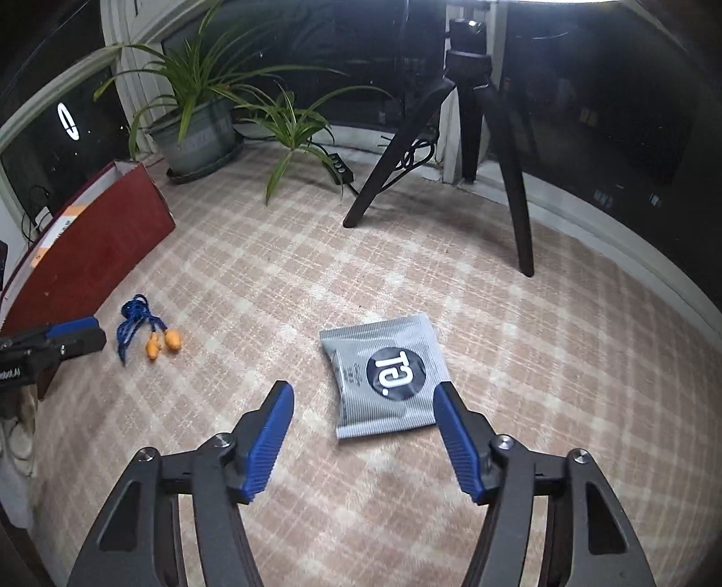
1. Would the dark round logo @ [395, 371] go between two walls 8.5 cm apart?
yes
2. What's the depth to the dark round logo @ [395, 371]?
Approximately 6.7 in.
